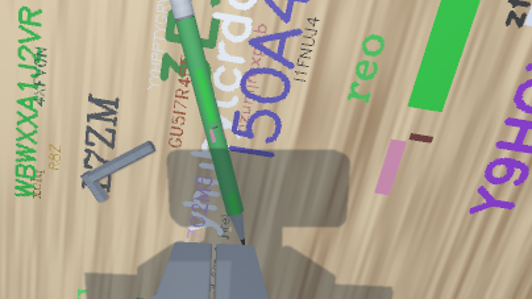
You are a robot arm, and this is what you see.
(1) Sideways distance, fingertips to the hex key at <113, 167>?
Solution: left 4.2 centimeters
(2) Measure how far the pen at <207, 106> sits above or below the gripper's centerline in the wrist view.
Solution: up 1.4 centimeters
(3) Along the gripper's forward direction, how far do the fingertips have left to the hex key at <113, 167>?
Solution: about 8.4 centimeters
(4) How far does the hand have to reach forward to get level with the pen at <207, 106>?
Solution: about 8.3 centimeters
